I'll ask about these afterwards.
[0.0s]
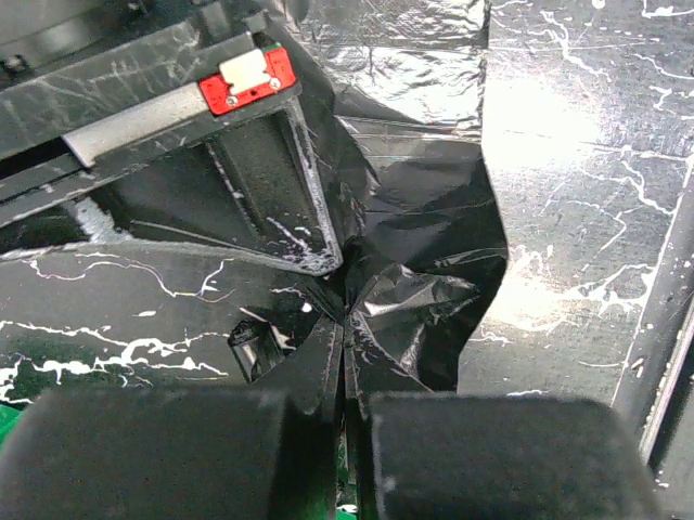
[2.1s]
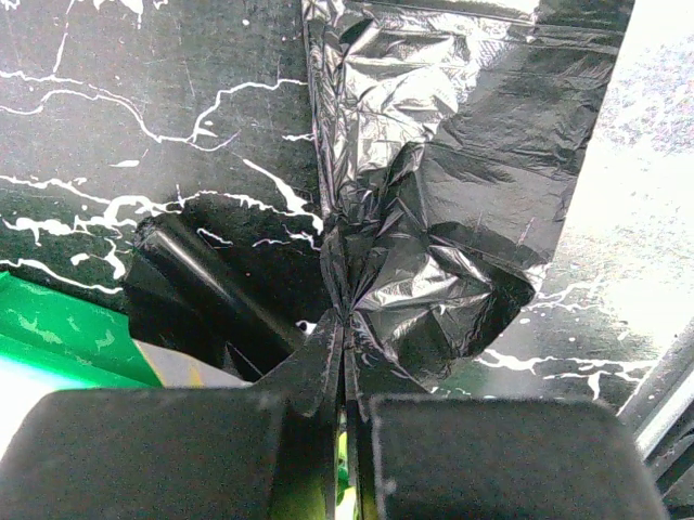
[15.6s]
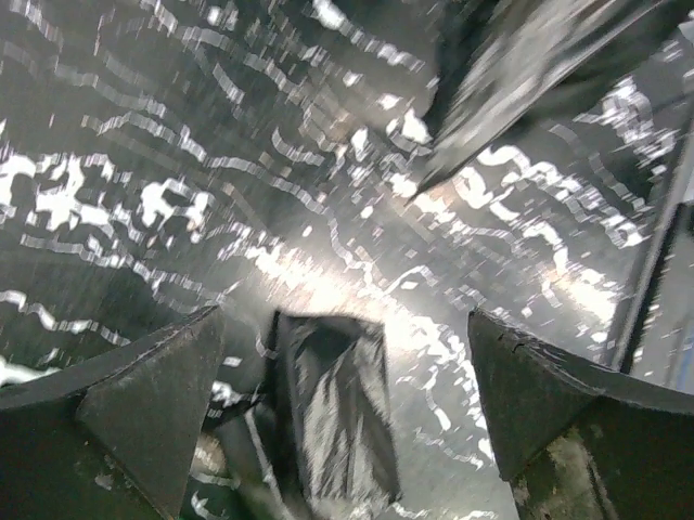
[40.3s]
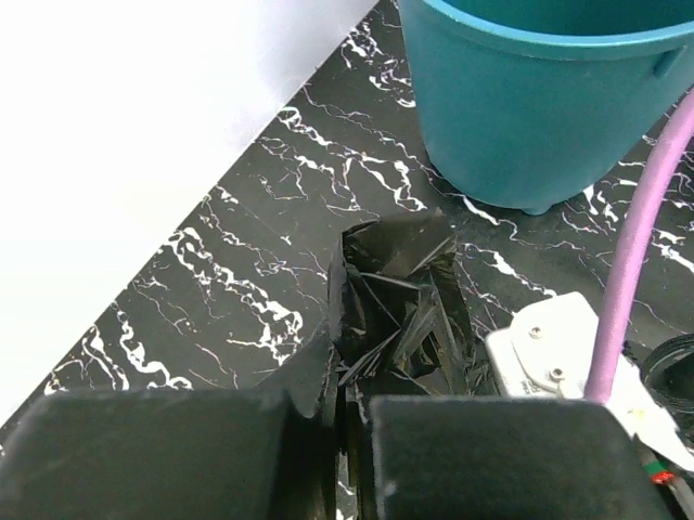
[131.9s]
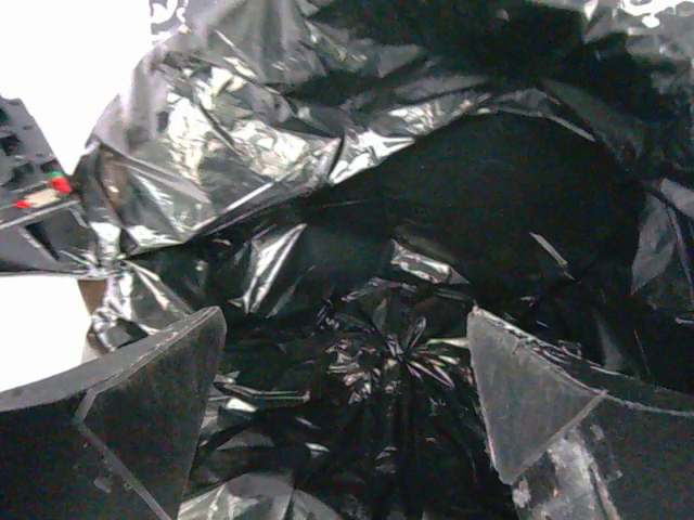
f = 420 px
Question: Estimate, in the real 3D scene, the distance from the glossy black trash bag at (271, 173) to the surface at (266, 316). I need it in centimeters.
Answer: Roughly 10 cm in a straight line.

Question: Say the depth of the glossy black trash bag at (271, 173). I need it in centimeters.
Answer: Estimated at 17 cm.

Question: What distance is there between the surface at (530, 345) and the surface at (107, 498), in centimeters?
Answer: Just about 10 cm.

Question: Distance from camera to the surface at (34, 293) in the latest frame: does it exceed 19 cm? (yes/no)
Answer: Yes.

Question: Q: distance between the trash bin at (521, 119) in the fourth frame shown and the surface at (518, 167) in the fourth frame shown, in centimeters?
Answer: I'd say 7 cm.

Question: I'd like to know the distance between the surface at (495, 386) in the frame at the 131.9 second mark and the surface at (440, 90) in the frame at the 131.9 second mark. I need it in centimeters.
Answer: Around 11 cm, point to point.

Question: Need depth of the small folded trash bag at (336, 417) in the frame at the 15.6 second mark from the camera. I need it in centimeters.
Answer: Close to 27 cm.

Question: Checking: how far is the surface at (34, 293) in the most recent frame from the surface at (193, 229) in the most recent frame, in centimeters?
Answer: About 40 cm apart.

